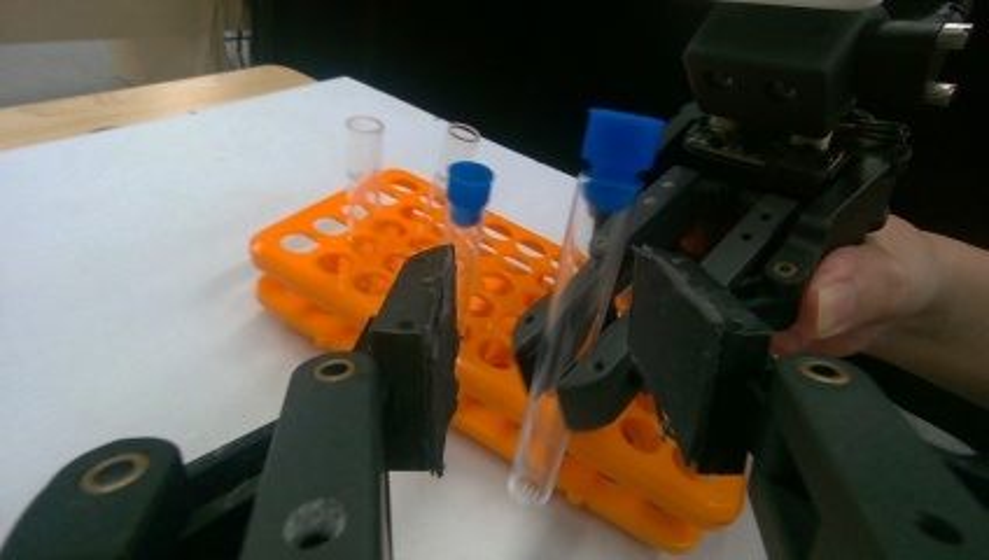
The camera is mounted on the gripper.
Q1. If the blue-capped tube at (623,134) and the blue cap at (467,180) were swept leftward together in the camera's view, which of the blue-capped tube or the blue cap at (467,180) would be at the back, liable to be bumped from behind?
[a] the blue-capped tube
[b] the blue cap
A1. a

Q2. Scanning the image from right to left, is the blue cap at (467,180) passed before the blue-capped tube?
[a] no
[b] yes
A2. a

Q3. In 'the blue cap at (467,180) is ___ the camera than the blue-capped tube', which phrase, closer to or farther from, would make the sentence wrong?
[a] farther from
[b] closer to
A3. b

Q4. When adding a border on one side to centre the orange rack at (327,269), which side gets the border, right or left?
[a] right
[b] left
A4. b

